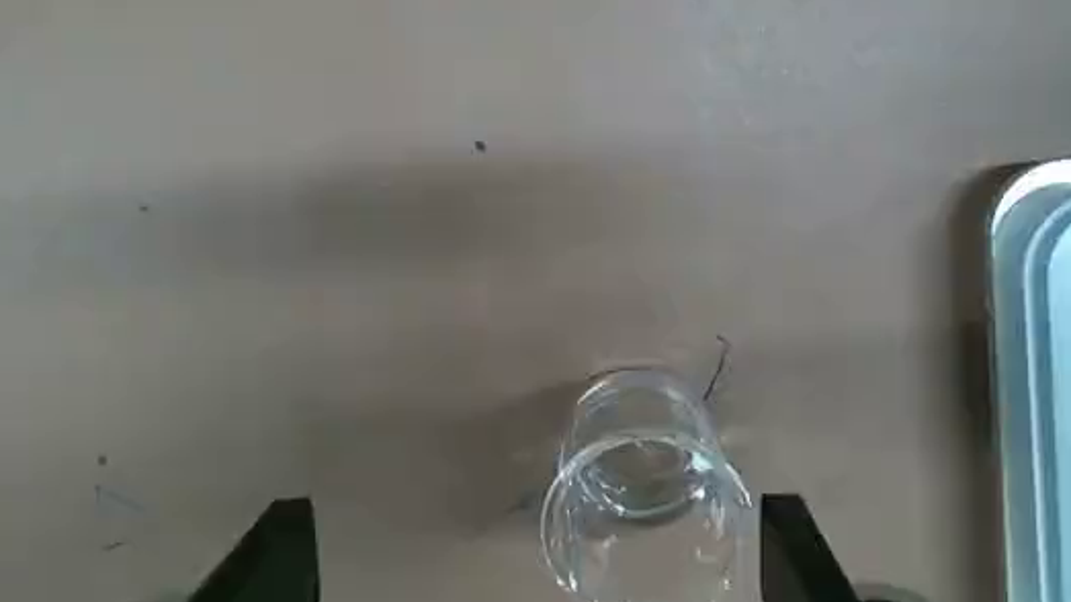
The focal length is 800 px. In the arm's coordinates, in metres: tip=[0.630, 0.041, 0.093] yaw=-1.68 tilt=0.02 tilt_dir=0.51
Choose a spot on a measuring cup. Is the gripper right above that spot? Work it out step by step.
Measuring cup: pixel (644, 525)
Where the gripper would land: (565, 379)
Gap right in the picture ≈ 0.023 m
Gap up in the picture ≈ -0.047 m
Picture right, in the arm's axes = (cos(yaw), sin(yaw)) = (cos(-1.68), sin(-1.68)) = (-0.109, -0.994)
Picture up, in the arm's axes = (-sin(yaw), cos(yaw)) = (0.994, -0.109)
Move = gap right × picture right + gap up × picture up = 0.023 × (-0.109, -0.994) + (-0.047) × (0.994, -0.109) = (-0.049, -0.018) m
Target = tip + move = (0.630, 0.041) + (-0.049, -0.018) = (0.581, 0.023) m
Length of the move = √((-0.049)² + (-0.018)²) = 0.052 m
Lined up (within 0.02 m)? 0.052 ≥ 0.02, so no
